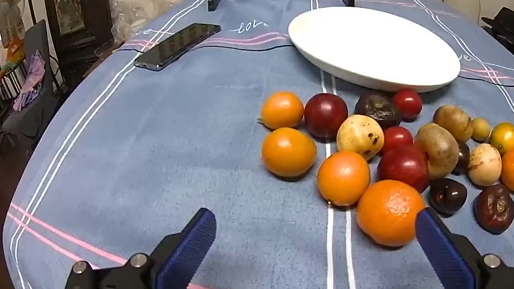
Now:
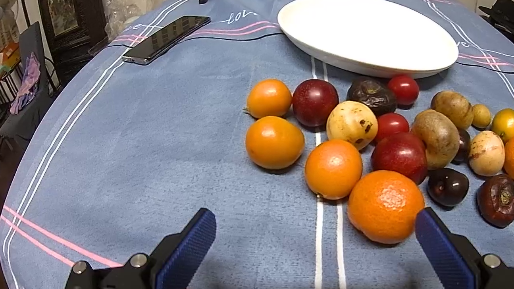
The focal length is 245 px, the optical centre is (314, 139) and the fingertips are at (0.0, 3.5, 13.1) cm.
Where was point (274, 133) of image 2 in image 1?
[289, 144]
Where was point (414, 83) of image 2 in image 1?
[417, 97]
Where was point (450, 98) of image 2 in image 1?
[451, 113]
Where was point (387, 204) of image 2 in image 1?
[393, 210]
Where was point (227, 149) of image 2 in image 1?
[243, 157]
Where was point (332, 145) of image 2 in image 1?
[342, 156]
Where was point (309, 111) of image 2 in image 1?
[320, 123]
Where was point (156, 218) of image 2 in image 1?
[174, 220]
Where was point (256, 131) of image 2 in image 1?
[272, 142]
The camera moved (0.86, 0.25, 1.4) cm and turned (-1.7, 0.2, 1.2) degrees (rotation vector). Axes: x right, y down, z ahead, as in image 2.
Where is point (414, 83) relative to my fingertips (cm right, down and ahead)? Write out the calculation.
Match in image 1: (417, 97)
Lens distortion: small
Without the rotation = (417, 97) rotated by (1.7, -0.2, -1.2) degrees = (416, 87)
Parallax in y = 87 - 83 = 4 px, too small to triangulate
Depth by eye: about 22.4 cm
Right of the camera: about 9.9 cm
Down from the camera: about -5.6 cm
From the fingertips = (right, down, depth) - fingertips = (9.9, -5.6, 22.4) - (0.0, 3.5, 13.1) = (9.9, -9.1, 9.3) cm
Would closing now pinch that exact spot? no
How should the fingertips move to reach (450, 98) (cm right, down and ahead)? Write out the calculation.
Match in image 1: (451, 113)
Lens distortion: too large to triangulate
Depth by eye: about 19.4 cm
Right of the camera: about 12.3 cm
Down from the camera: about -3.7 cm
From the fingertips = (right, down, depth) - fingertips = (12.3, -3.7, 19.4) - (0.0, 3.5, 13.1) = (12.3, -7.2, 6.3) cm
Would closing now pinch that exact spot? no
